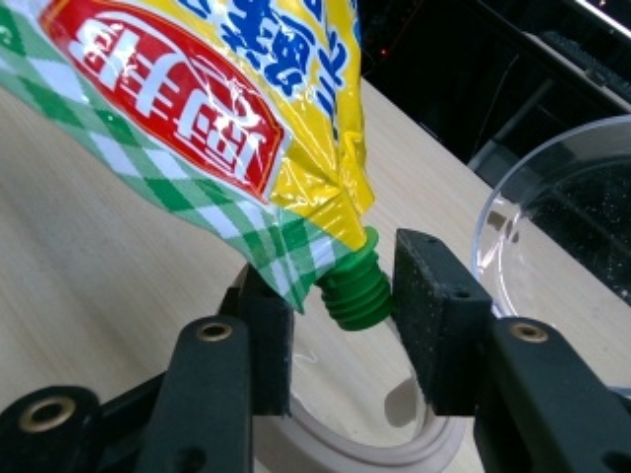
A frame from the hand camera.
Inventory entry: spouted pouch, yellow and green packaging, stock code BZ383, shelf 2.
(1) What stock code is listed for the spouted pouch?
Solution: The stock code listed for the spouted pouch is BZ383.
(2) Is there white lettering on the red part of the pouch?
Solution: Yes, there is.
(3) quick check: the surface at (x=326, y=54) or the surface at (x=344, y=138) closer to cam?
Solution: The surface at (x=326, y=54).
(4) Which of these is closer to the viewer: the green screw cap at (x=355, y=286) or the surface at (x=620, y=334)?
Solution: The green screw cap at (x=355, y=286).
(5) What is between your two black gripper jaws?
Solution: The green threaded spout of a colorful pouch is between the jaws.
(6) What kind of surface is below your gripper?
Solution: It is a light-colored tabletop with a wood-grain look.
